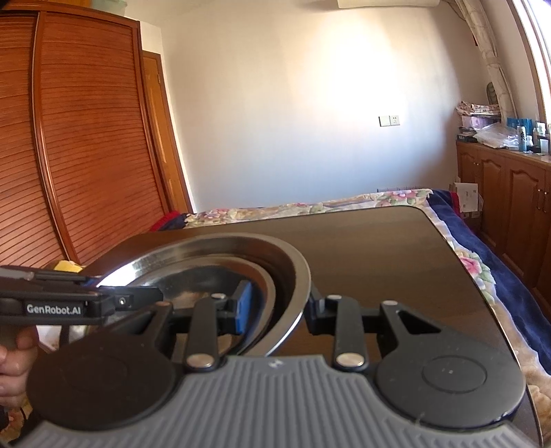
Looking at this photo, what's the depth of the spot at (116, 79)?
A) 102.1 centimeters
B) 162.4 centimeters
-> A
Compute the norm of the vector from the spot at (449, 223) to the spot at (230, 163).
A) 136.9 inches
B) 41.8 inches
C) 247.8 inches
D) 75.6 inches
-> D
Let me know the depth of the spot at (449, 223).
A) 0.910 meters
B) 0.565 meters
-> A
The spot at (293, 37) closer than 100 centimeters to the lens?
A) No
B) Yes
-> A
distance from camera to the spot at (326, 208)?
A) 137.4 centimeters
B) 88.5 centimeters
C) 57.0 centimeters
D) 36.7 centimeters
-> A
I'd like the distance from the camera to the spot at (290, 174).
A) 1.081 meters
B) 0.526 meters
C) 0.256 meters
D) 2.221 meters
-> D
